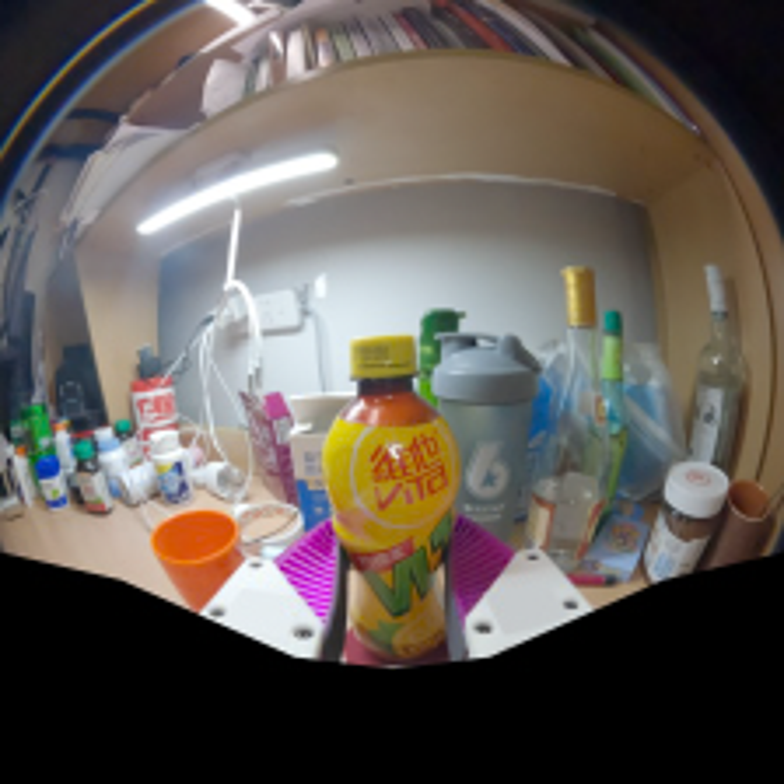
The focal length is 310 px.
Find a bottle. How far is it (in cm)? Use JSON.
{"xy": [390, 460], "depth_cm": 9.7}
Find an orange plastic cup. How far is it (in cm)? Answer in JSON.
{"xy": [197, 547], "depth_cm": 19.5}
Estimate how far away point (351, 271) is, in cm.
54.3
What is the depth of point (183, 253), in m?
0.59
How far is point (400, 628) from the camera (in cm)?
12.1
